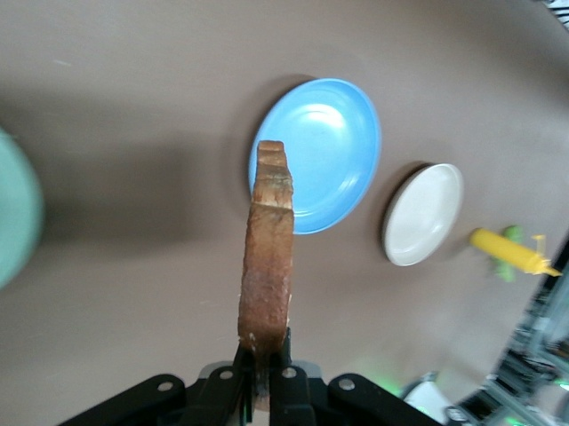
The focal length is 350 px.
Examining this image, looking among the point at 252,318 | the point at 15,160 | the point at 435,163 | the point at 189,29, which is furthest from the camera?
the point at 435,163

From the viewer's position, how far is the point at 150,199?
14.24 inches

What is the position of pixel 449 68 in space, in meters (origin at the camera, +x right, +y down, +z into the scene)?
(0.259, -0.237, 0.547)

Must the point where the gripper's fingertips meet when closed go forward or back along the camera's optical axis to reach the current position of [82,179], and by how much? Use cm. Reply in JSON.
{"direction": "forward", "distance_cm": 15.3}

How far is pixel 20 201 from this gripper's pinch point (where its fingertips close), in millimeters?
252

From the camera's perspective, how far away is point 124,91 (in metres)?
0.31

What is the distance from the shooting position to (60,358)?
0.37 m

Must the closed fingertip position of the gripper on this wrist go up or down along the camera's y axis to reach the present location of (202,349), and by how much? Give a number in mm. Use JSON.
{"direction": "down", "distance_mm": 126}

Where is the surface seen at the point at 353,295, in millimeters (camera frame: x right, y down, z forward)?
(124, 147, 646)

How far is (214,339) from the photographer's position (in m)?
0.49

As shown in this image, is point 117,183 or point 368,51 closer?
point 117,183

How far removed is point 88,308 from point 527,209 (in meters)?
1.10

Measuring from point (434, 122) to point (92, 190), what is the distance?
51.9 cm

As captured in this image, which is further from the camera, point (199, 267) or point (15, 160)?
point (199, 267)

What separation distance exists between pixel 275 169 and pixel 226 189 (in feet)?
0.83

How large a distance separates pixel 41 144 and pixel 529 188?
1077mm

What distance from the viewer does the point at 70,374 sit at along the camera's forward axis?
387 millimetres

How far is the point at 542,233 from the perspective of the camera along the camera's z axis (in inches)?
45.23

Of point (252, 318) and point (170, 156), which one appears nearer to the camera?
point (252, 318)

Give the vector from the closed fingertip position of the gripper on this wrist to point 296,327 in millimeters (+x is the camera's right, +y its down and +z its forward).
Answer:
(26, 128, 423)

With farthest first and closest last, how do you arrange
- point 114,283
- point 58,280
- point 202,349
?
point 202,349, point 114,283, point 58,280

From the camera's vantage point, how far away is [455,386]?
1.29 meters

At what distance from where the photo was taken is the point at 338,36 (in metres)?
0.41

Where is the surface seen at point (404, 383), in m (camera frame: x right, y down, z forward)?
(0.332, 0.477, 0.975)

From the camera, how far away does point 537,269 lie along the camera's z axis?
2.436 feet

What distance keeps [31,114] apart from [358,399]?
12.64 inches

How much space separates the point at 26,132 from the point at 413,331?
0.87m
